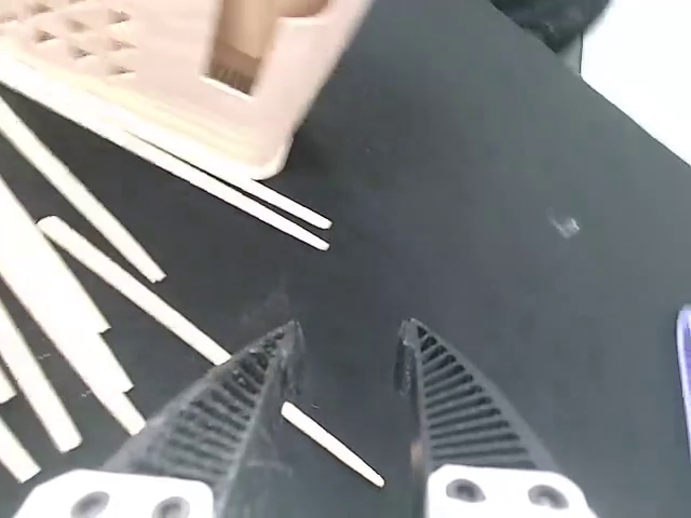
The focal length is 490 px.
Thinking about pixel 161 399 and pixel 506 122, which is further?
pixel 506 122

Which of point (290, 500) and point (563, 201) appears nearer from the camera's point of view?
point (290, 500)

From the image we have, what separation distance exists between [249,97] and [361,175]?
90 mm

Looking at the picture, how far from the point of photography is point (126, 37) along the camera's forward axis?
20.4cm

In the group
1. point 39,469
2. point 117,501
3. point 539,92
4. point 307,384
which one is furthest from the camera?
point 539,92

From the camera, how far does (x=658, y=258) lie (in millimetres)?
367

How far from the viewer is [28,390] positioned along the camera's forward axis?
19.2 cm

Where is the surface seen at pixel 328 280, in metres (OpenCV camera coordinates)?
(-0.006, 0.015, 0.259)

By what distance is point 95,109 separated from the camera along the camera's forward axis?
0.789ft

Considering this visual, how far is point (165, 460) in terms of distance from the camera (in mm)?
83

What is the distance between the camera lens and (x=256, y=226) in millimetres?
253

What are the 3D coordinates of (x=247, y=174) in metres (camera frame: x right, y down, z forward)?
(-0.049, -0.042, 0.261)

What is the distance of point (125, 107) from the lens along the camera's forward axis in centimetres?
24.6

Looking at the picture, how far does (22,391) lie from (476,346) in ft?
0.728

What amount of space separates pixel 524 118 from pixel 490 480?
33.5cm

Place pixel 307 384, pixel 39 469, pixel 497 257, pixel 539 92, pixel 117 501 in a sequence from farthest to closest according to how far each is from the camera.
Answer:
pixel 539 92 → pixel 497 257 → pixel 307 384 → pixel 39 469 → pixel 117 501

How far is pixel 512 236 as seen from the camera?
32.1cm

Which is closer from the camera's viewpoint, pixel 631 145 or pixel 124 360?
pixel 124 360

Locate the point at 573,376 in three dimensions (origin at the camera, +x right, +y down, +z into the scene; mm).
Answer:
(144, 76, 302)

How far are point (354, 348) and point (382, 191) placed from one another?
3.80 inches

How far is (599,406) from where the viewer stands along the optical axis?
0.302 m

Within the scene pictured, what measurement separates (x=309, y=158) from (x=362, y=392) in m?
0.132

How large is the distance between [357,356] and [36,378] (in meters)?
0.141
